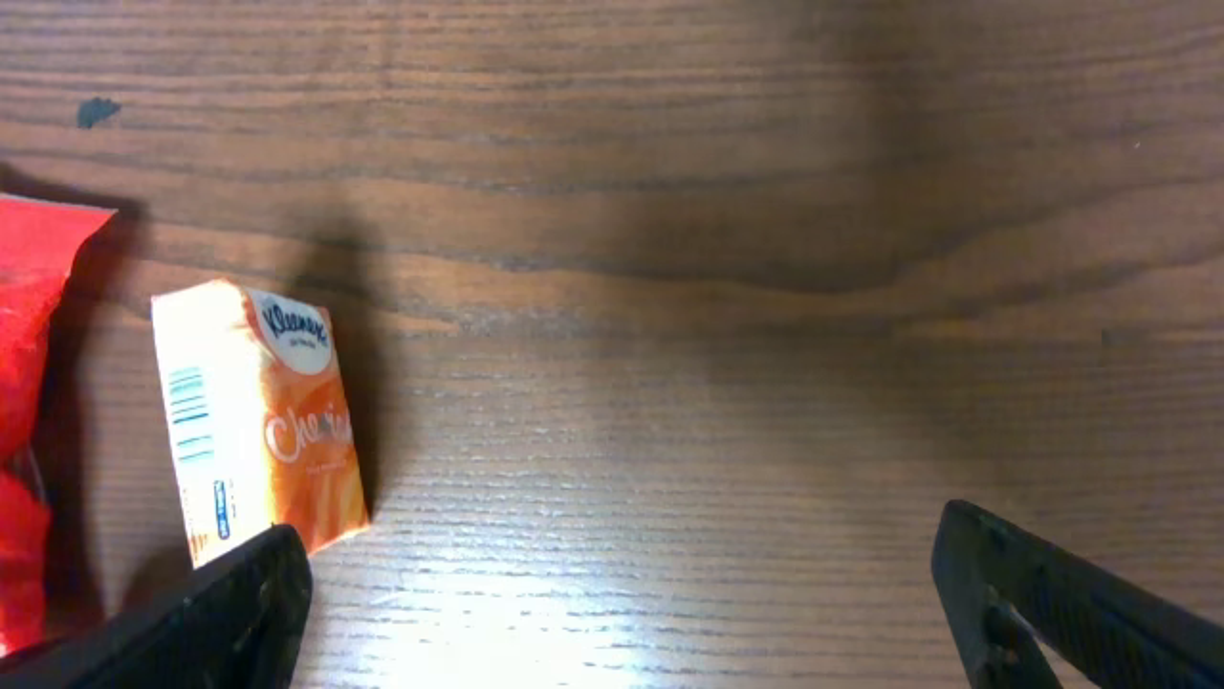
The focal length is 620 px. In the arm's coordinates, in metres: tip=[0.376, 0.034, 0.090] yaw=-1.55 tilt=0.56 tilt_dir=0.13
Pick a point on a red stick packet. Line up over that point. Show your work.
Red stick packet: at (44, 228)
Spot straight below the gripper: (629, 495)
Gap right in the image ≈ -0.183 m
Gap up in the image ≈ 0.081 m
Image right, in the arm's axes = (cos(yaw), sin(yaw)) = (cos(-1.55), sin(-1.55)) = (0.021, -1.000)
Image up, in the arm's axes = (-sin(yaw), cos(yaw)) = (1.000, 0.021)
Move = gap right * image right + gap up * image up = -0.183 * (0.021, -1.000) + 0.081 * (1.000, 0.021) = (0.077, 0.185) m
New position = tip + move = (0.376, 0.034) + (0.077, 0.185) = (0.453, 0.219) m
Length of the move = sqrt(0.077^2 + 0.185^2) = 0.200 m
Lined up already (within 0.02 m)? 0.200 >= 0.02, so no
